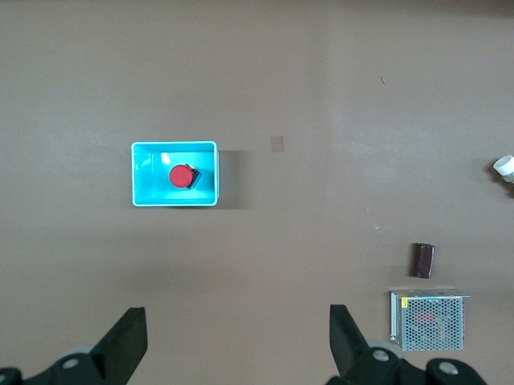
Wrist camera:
- how much distance between gripper fingers and the box at (145,200)
Measure in cm. Round it. Don't use digits.
- forty-three centimetres
- Seen from my wrist camera, is the button at (181,176) above or below my line, and how far? Measure in cm. Round it. Don't use digits.
- six centimetres up
- left/right distance from the fingertips to the button at (181,176)
Measure in cm. Round it. Don't use digits.
- twelve centimetres to the left
